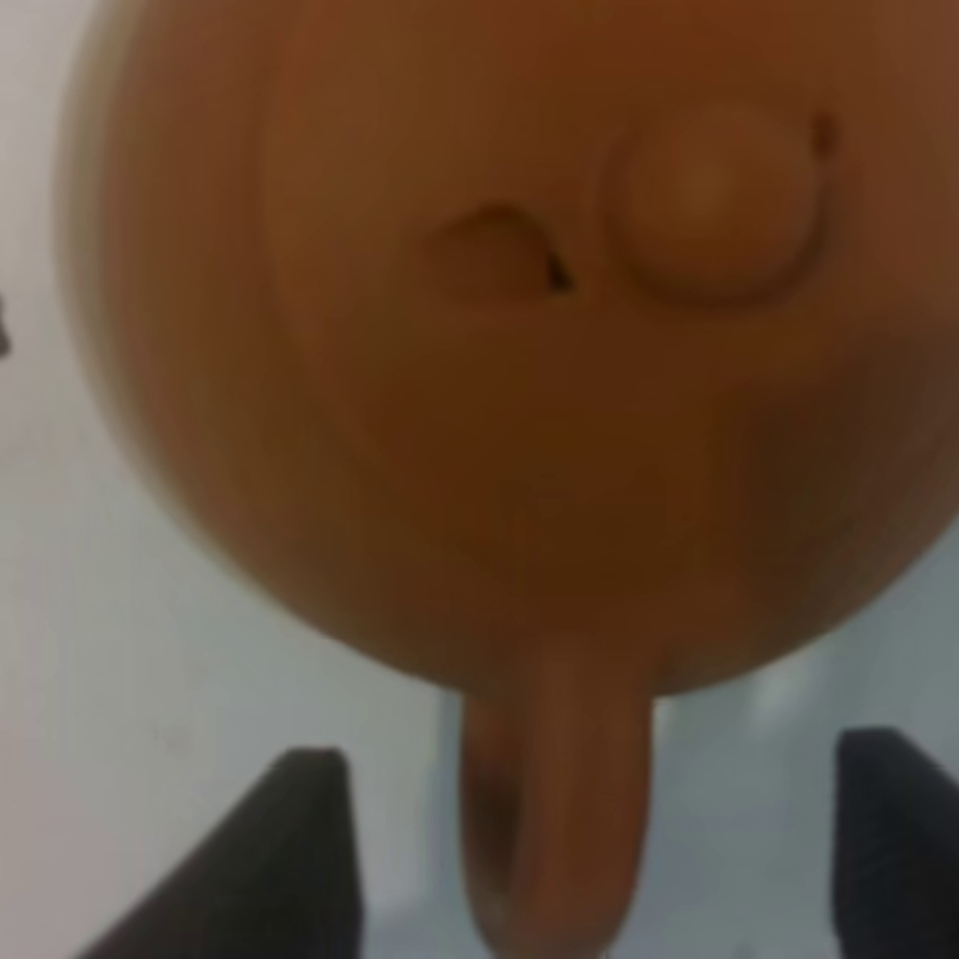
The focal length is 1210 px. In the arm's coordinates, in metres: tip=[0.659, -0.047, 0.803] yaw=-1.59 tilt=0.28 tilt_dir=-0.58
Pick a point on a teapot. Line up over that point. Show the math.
Teapot: at (564, 342)
Where the gripper would land: (570, 785)
Offset right in the image ~ -0.008 m
Offset up in the image ~ 0.045 m
Image right, in the arm's axes = (cos(yaw), sin(yaw)) = (cos(-1.59), sin(-1.59)) = (-0.019, -1.000)
Image up, in the arm's axes = (-sin(yaw), cos(yaw)) = (1.000, -0.019)
Move = offset right * image right + offset up * image up = -0.008 * (-0.019, -1.000) + 0.045 * (1.000, -0.019) = (0.045, 0.007) m
Target = tip + move = (0.659, -0.047) + (0.045, 0.007) = (0.704, -0.040) m
Length of the move = sqrt(0.045**2 + 0.007**2) = 0.046 m
Lined up before the move (within 0.02 m)? 0.046 >= 0.02, so no
